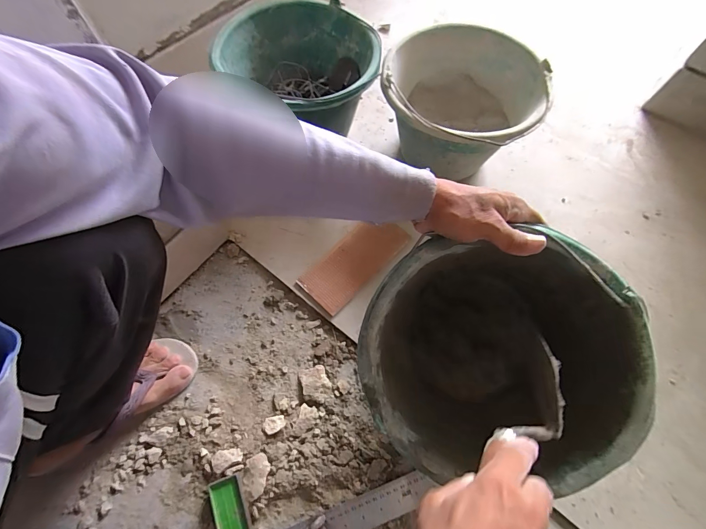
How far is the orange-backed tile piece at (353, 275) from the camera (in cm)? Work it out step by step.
Edge pixels: (313, 301), (394, 223)
Physical size: about 19.3 cm
Size in pixels = sqrt((394 - 313)^2 + (301 - 223)^2) = 112 px
Focal length: about 340 px
Distance from the camera = focal length * physical size / size in pixels = 340 * 19.3 / 112 = 58.6 cm
